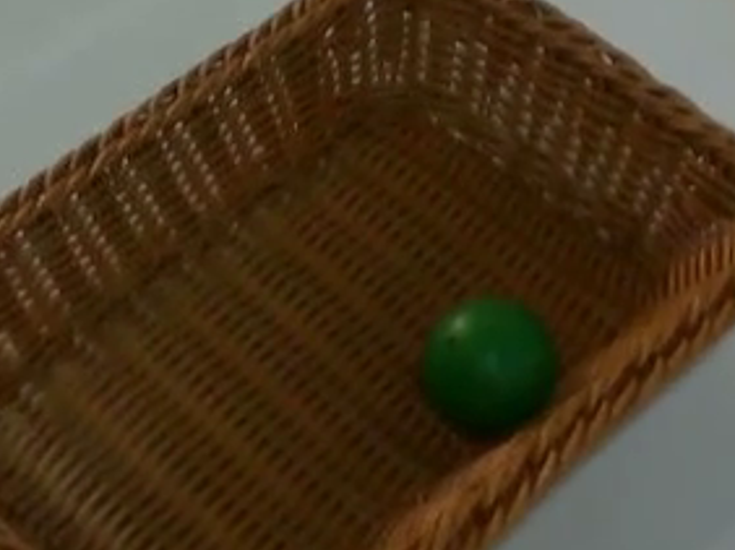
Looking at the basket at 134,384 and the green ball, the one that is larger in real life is the basket.
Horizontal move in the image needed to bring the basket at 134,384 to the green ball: right.
